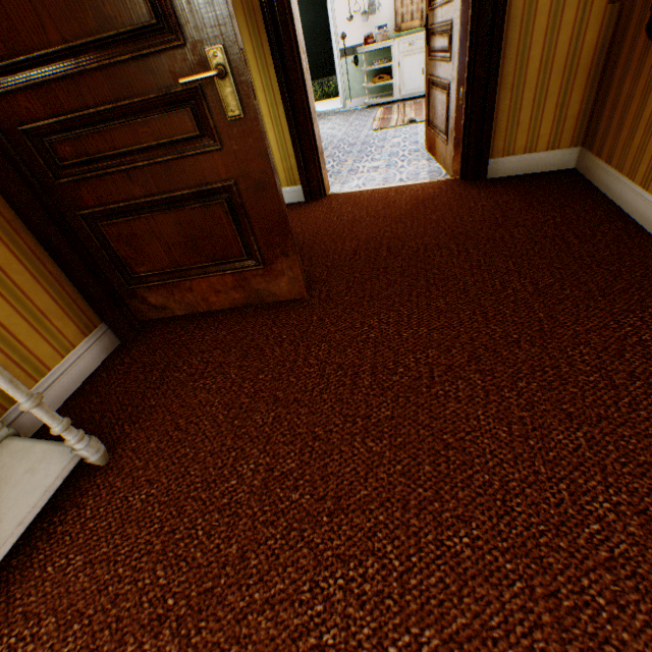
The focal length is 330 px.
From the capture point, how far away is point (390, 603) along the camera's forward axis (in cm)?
84

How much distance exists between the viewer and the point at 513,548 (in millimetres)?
875

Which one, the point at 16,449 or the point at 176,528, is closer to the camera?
the point at 176,528

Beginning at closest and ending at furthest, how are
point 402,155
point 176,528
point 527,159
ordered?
point 176,528
point 527,159
point 402,155

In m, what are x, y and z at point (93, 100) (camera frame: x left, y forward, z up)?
(0.98, 1.37, 0.95)

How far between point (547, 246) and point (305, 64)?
93.9 inches

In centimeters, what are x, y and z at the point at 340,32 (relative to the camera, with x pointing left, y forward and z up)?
(-32, 700, 631)

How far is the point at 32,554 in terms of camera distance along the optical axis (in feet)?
3.63

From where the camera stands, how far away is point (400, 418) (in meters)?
1.24

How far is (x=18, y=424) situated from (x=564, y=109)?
3945 mm

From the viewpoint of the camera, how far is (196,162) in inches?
59.7

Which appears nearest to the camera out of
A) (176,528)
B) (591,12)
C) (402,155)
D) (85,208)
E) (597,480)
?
(597,480)

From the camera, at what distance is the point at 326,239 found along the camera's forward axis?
2.55 metres

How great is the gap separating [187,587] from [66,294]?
1.52m

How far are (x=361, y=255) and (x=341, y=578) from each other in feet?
5.95

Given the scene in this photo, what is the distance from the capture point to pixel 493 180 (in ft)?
9.23

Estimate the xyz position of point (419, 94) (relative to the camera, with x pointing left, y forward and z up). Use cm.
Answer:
(-196, 686, 487)

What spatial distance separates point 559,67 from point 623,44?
0.35 meters

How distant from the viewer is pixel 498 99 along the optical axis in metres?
2.50

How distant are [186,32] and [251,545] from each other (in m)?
1.81

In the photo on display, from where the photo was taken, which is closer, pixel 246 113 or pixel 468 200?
pixel 246 113

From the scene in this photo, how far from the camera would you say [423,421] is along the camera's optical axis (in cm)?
121

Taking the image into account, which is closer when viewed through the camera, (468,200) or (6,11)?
(6,11)
